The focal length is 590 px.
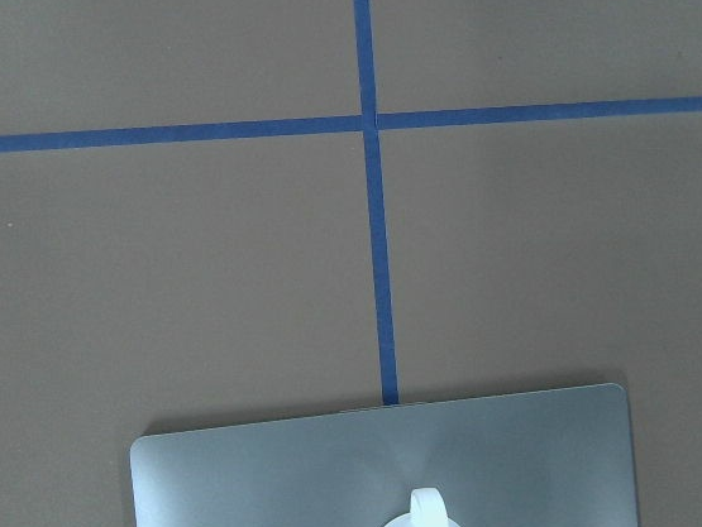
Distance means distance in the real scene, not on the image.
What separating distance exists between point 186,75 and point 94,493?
0.27 m

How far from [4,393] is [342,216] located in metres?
0.24

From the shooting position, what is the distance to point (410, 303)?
0.38m

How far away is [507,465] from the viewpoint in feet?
1.24

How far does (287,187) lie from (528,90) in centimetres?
16.8

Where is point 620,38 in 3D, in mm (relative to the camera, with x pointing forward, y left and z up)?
(387, -177, 148)

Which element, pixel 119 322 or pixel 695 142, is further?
pixel 695 142

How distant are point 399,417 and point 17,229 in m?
0.27

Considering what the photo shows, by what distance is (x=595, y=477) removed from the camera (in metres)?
0.38

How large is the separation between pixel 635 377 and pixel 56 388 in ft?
1.22

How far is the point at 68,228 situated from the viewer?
36.2 cm

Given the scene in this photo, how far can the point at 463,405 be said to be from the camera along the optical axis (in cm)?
37.5

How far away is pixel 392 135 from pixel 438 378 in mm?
159

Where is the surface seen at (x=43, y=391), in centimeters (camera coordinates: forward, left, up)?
(36.2, 19.1, -7.9)

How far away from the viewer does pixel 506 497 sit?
37.7cm

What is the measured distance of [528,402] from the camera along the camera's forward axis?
1.241ft

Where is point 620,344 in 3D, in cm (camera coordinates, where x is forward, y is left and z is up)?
(38.9, -17.8, -5.3)

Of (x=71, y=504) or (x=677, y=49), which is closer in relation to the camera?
(x=71, y=504)

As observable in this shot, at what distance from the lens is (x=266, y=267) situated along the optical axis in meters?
0.37

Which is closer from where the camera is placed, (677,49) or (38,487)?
(38,487)

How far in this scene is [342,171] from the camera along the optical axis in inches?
14.73
